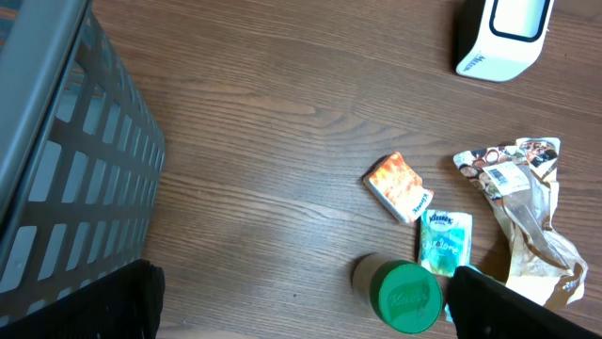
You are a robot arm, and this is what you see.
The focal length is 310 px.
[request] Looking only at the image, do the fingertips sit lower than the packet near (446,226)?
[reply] yes
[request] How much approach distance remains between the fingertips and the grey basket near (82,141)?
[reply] 0.074 meters
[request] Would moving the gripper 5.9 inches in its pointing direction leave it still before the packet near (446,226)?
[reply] yes
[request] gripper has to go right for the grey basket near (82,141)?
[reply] no
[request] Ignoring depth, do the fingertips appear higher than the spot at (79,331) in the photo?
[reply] yes
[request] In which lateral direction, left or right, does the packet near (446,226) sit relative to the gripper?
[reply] right
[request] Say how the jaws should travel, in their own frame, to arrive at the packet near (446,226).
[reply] 0.169 meters to the right, then 0.144 meters down, then 0.221 meters forward
